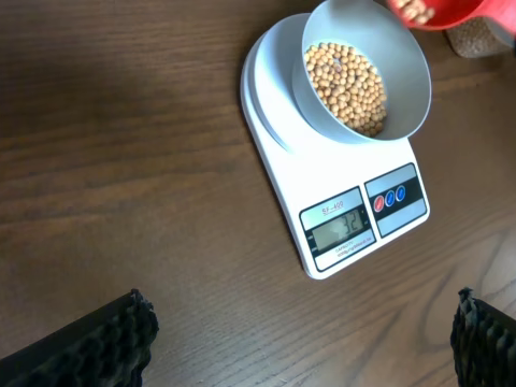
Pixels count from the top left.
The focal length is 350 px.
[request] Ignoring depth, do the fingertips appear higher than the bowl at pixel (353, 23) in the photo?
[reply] no
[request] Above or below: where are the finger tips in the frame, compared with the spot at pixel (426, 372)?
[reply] above
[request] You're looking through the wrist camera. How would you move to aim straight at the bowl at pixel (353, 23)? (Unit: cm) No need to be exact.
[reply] 4 centimetres to the right, then 7 centimetres up
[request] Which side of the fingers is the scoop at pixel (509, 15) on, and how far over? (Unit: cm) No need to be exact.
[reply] 12 centimetres to the right
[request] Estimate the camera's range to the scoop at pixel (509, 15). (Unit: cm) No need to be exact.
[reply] about 20 centimetres
